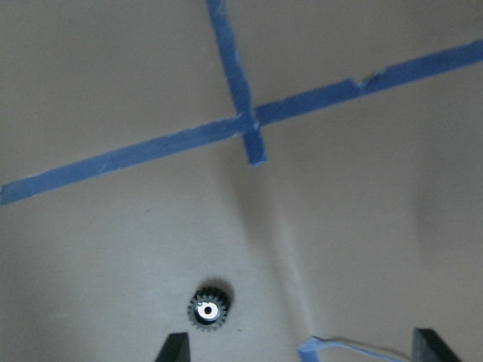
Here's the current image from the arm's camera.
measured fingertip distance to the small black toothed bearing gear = 68 millimetres
